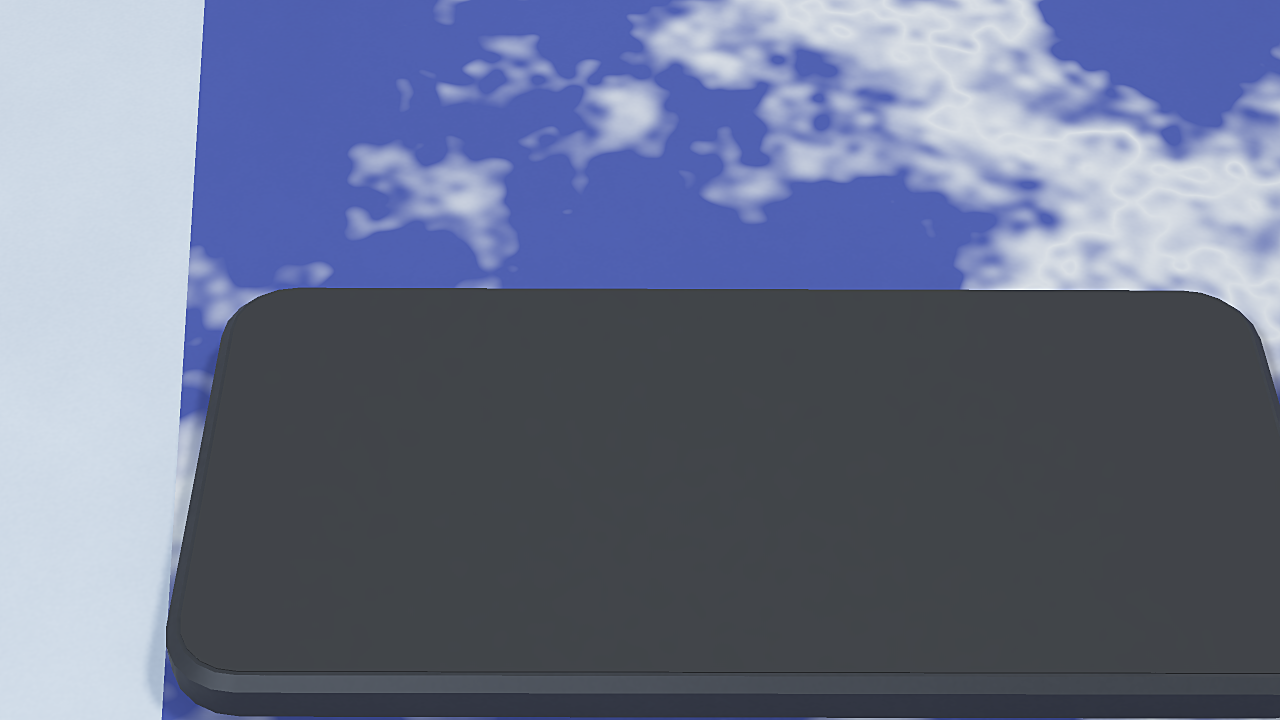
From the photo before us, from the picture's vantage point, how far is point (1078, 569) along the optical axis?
272 millimetres

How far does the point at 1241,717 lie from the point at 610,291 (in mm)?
104

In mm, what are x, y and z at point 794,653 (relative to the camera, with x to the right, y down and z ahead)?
(19, 36, 262)

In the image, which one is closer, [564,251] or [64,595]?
[64,595]

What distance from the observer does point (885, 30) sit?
36.4cm

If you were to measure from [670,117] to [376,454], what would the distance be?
0.09 m

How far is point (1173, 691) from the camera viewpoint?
0.26 metres

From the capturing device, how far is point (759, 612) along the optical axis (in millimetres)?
267

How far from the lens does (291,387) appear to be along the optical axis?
293 millimetres

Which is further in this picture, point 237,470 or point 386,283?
point 386,283

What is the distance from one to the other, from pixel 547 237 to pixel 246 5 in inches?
3.13

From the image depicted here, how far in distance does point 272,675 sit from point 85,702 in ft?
0.09

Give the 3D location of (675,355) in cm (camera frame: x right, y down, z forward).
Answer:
(0.5, -0.1, 29.8)

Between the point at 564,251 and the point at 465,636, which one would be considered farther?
the point at 564,251

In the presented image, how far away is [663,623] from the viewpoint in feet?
0.87

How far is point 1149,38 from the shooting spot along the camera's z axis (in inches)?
14.29

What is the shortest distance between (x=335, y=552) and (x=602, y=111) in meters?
0.10

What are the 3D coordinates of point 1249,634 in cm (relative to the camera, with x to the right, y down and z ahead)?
(7.5, 3.4, 26.5)

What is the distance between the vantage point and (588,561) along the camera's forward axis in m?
0.27

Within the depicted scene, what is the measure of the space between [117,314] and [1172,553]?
15.4 cm

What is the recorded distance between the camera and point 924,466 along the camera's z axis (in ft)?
0.93
